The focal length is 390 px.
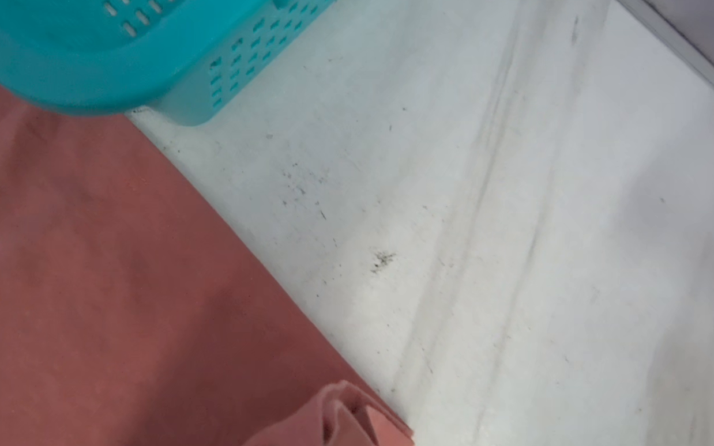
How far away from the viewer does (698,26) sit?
0.267 metres

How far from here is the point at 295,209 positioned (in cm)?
19.5

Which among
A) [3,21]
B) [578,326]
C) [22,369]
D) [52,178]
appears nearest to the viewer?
[3,21]

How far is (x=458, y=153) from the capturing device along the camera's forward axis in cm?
21.6

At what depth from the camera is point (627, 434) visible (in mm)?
202

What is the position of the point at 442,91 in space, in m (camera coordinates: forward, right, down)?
(0.222, 0.043, -0.064)

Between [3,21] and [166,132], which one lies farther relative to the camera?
[166,132]

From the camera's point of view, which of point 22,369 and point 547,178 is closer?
point 22,369

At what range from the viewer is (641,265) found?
0.221 m

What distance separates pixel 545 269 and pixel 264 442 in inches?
6.78

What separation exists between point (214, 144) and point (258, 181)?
29 millimetres

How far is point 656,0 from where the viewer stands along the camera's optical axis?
0.270m

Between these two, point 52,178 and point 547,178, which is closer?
point 52,178

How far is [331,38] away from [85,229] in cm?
15.7

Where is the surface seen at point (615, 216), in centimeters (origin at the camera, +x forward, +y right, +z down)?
(22.4, 13.1, -0.1)

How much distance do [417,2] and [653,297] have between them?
189 millimetres

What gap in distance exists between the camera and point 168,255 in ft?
0.584

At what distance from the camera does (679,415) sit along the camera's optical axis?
0.684ft

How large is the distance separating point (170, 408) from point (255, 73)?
0.515 ft

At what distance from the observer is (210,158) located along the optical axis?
193 millimetres

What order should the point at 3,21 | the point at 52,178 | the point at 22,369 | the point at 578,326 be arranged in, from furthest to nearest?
1. the point at 578,326
2. the point at 52,178
3. the point at 22,369
4. the point at 3,21

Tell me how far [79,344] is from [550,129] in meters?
0.259

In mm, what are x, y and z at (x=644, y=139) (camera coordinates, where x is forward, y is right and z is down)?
(236, 149, -40)
